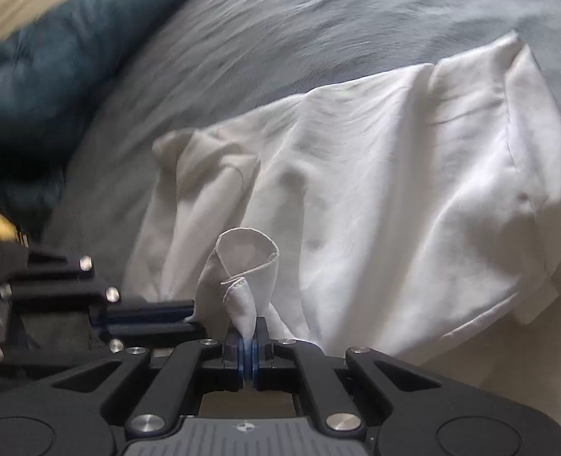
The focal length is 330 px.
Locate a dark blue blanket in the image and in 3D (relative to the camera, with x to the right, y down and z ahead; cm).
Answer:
(24,72), at (-56.4, -36.5, 52.7)

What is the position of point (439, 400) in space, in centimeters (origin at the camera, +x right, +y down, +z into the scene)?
(3.6, 3.7, 6.1)

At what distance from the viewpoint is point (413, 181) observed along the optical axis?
0.209m

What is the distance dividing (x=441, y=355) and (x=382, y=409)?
0.376ft

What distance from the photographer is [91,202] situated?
1.526ft

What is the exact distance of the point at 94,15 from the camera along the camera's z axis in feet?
2.093

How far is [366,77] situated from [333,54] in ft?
0.218

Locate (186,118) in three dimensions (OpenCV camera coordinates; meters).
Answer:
(-0.123, -0.148, 0.420)

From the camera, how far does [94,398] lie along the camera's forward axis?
2.22 inches

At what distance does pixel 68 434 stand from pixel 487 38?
376 millimetres

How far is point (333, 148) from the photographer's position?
0.251m

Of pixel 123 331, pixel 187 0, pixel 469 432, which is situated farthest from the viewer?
pixel 187 0

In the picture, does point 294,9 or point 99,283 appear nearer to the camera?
point 99,283

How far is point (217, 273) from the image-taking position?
5.70 inches

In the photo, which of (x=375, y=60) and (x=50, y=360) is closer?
(x=50, y=360)

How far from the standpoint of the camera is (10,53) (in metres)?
0.624

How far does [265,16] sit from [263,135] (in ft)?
0.976

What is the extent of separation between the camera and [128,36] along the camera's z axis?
2.327ft
